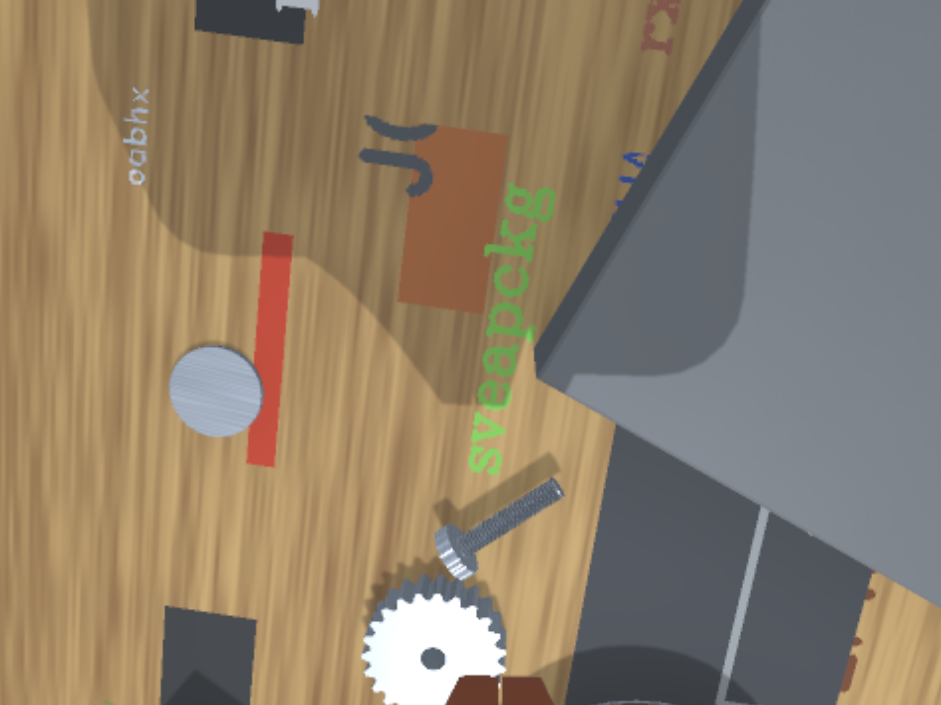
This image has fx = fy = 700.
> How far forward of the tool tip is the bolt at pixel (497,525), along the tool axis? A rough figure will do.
5 centimetres.
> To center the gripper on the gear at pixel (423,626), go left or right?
Left.
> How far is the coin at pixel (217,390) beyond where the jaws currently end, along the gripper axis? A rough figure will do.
6 centimetres.
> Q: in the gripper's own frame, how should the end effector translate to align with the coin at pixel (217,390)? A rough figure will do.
Left: 8 centimetres, up: 4 centimetres.
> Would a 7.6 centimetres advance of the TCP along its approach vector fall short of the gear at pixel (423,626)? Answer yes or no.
No.
